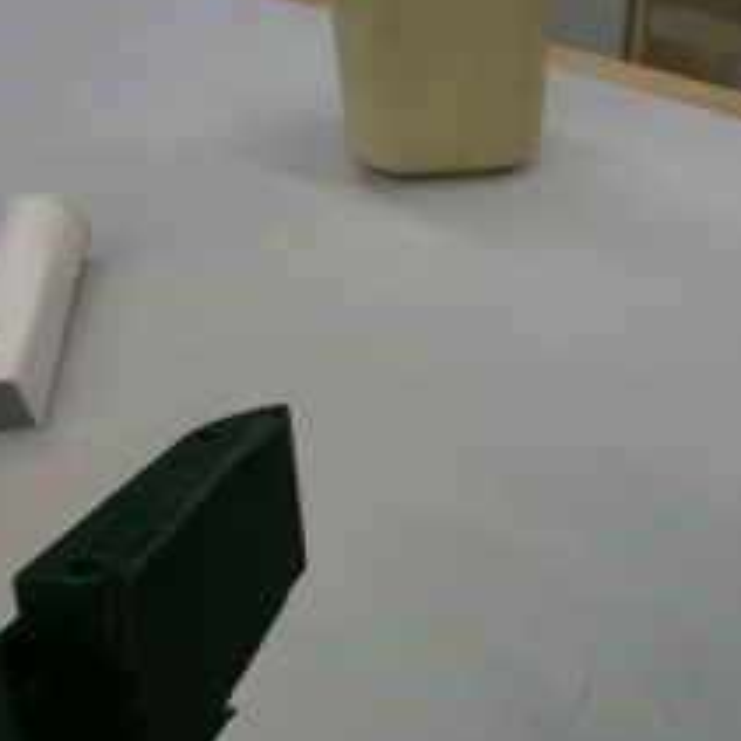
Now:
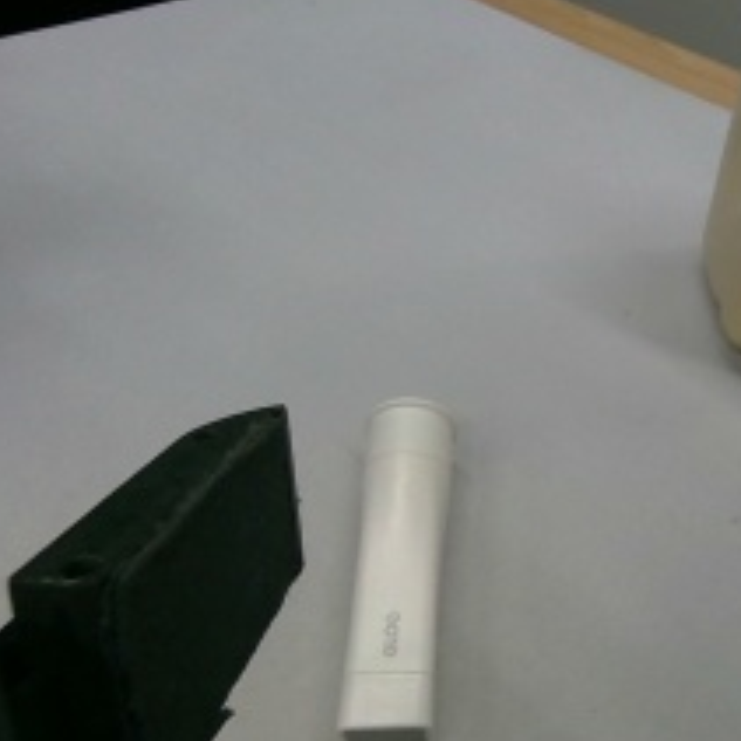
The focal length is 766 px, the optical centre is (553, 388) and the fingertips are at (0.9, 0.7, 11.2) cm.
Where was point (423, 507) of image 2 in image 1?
[36, 258]
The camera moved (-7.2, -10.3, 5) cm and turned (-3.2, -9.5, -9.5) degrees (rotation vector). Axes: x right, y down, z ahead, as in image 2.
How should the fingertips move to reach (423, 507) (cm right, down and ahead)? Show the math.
In image 1: (36, 258)
Lens distortion: small
With the camera's turn undone = (36, 258) rotated by (3.2, 9.5, 9.5) degrees = (227, 159)
Parallax in y = 159 - 507 = -348 px
Pixels from centre = 159 - 388 = -229 px
Depth = (focal length * move down - pixels from centre * move ahead) / parallax = (766 * (-10.3) - (-229) * 5) / (-348) = (-7889.8 - (-1145)) / (-348) = -6744.8 / (-348) = 19.4 cm
Right of the camera = (x - centre x) * depth / focal length = (423 - 553) * 19.4 / 766 = -3.3 cm
Down from the camera = (y - centre y) * depth / focal length = (507 - 388) * 19.4 / 766 = 3.0 cm
Offset = (right, down, depth) - fingertips = (-3.3, 3.0, 19.4) - (0.9, 0.7, 11.2) = (-4.2, 2.3, 8.2) cm
Between the fingers? no
